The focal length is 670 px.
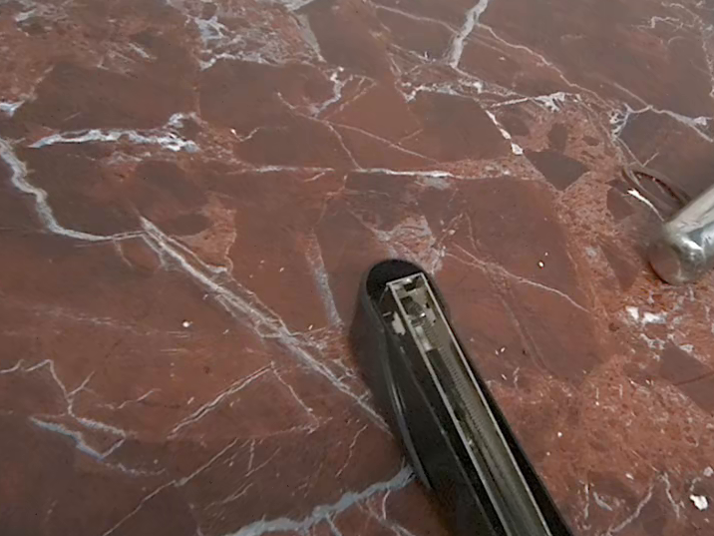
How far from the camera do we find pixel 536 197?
0.29 metres

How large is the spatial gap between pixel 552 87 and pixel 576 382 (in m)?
0.16

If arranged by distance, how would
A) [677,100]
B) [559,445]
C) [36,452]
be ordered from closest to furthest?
[36,452] → [559,445] → [677,100]

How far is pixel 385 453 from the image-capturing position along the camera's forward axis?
21.3 centimetres

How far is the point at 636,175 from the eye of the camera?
0.32 meters

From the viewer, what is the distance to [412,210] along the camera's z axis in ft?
0.89

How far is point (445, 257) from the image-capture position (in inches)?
10.32

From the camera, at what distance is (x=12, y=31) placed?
279 millimetres

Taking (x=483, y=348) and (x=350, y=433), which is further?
(x=483, y=348)

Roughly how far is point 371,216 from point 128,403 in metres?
0.11

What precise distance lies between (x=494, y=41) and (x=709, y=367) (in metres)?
0.19

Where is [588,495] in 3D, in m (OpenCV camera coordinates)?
(0.079, 0.071, 0.218)

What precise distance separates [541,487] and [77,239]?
0.17m

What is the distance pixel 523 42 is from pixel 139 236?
227mm

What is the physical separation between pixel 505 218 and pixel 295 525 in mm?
146

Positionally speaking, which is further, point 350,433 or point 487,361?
point 487,361

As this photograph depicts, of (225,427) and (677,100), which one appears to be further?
(677,100)

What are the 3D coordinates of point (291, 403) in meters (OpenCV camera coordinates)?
(-0.019, 0.040, 0.216)

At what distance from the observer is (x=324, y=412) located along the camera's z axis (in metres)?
0.22

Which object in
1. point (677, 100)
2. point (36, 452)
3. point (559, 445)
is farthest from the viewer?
point (677, 100)

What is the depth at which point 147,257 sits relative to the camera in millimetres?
236

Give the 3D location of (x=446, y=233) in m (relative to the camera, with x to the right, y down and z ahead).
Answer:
(0.038, -0.013, 0.269)

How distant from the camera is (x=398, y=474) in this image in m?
0.21
